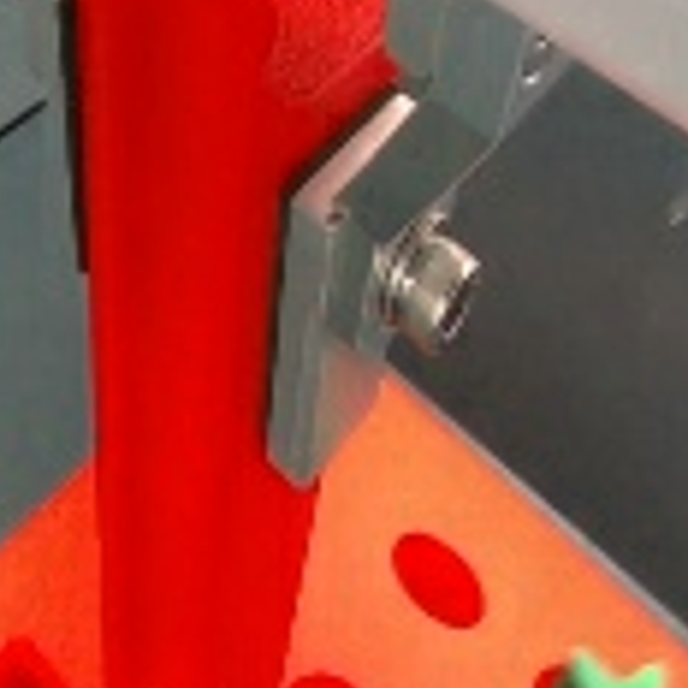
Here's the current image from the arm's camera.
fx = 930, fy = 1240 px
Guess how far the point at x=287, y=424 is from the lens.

~14.7 cm.

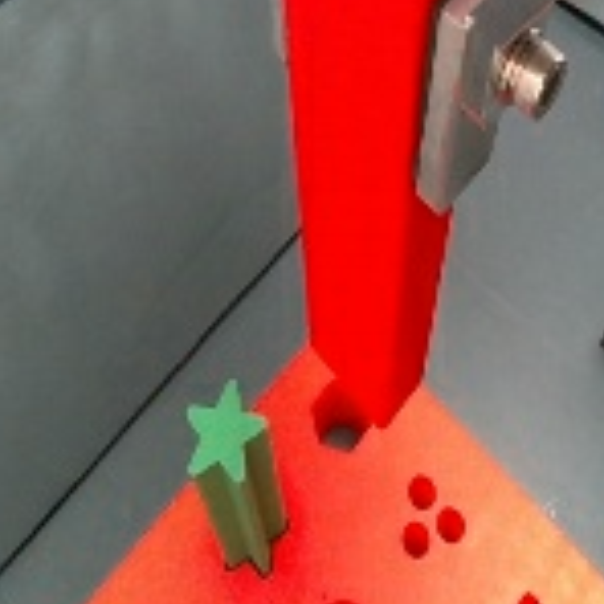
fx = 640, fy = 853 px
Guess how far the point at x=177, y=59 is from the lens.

~43.5 cm.

